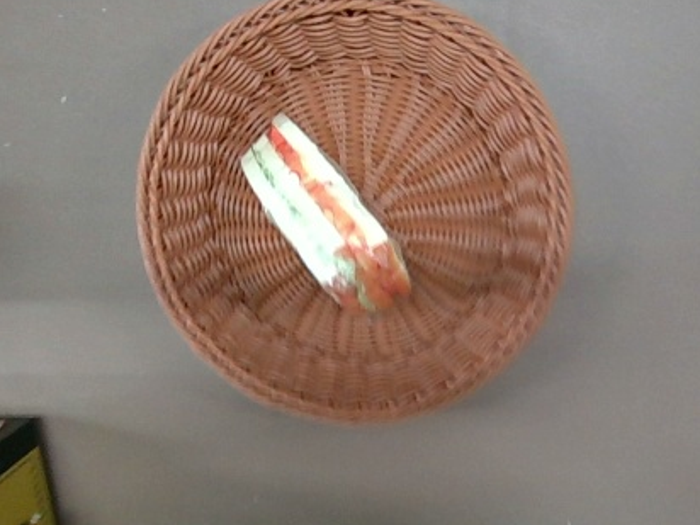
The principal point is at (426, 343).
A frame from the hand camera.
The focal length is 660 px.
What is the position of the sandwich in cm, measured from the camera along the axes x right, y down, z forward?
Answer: (-6.1, -8.0, 39.8)
